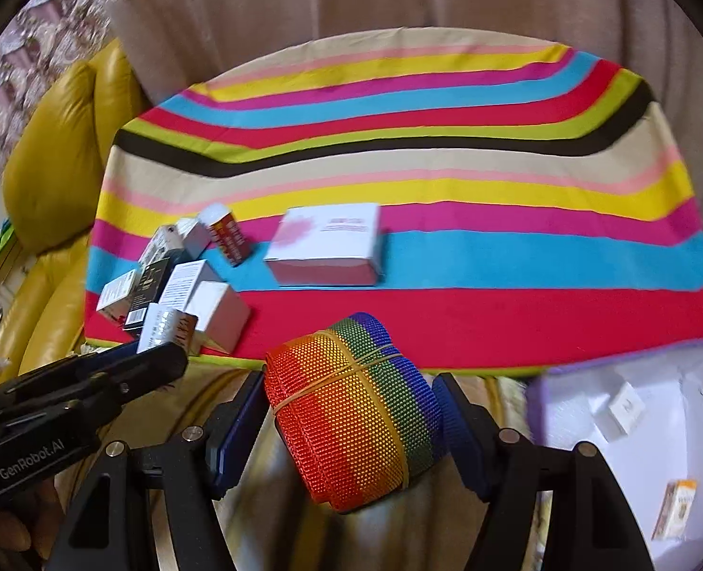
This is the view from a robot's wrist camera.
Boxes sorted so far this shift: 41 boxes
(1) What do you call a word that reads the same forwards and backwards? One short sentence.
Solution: A word that reads the same both ways is called a palindrome.
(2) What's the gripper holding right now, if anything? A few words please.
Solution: A rolled-up rainbow woven strap.
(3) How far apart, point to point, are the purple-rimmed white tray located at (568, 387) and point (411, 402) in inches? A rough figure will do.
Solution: 5 inches
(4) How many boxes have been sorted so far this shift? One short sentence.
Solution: So far, 41 boxes have been sorted this shift.
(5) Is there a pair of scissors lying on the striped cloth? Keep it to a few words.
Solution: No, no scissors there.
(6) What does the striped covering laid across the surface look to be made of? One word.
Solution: Fabric
